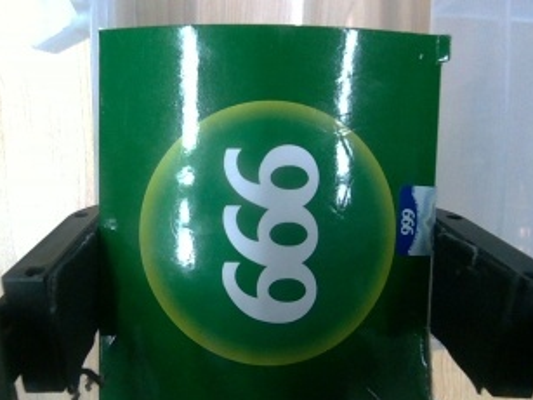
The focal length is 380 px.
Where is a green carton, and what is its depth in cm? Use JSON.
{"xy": [263, 235], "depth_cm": 7.2}
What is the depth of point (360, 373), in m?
0.08
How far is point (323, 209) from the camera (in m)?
0.07
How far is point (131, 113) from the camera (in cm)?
7.5
